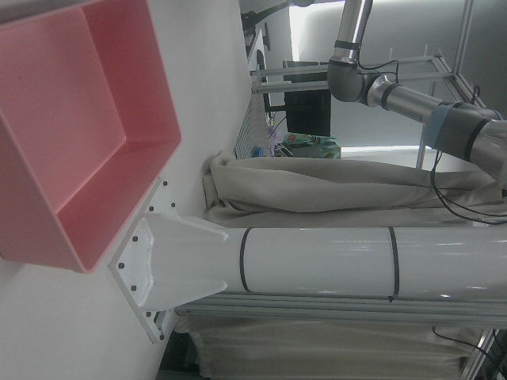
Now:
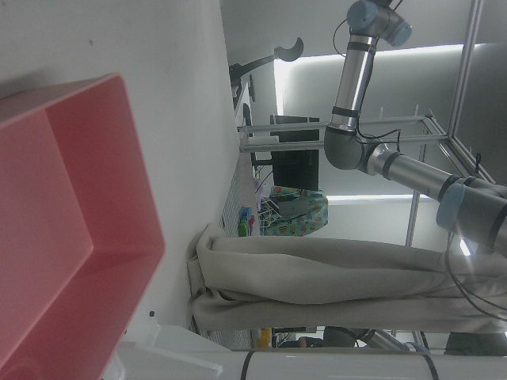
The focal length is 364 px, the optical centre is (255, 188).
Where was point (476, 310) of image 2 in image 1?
[455, 216]
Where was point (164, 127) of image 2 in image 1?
[179, 54]
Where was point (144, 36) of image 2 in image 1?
out of view
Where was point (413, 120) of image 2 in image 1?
[422, 60]
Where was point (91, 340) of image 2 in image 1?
[129, 187]
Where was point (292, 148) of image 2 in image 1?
[302, 88]
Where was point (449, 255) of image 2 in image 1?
[435, 172]
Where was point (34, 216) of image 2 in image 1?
[83, 101]
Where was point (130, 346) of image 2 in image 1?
[156, 216]
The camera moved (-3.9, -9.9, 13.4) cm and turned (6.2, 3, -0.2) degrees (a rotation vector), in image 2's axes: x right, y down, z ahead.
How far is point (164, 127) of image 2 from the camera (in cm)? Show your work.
In image 1: (179, 54)
Lens distortion: small
Corrected for the turn = (179, 54) rotated by (-6.2, -3, 0.2) degrees = (162, 96)
Parallax in y = 96 − 127 = -31 px
Pixels from centre = 96 − 188 = -92 px
Depth = (focal length × move down − pixels from centre × move ahead) ÷ parallax = (364 × (-9.9) − (-92) × 13.4) ÷ (-31) = (-3603.6 − (-1232.8)) ÷ (-31) = -2370.8 ÷ (-31) = 76.5 cm
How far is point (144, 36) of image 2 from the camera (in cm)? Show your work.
In image 1: out of view, so can't triangulate
Estimated depth ≈ 68.9 cm
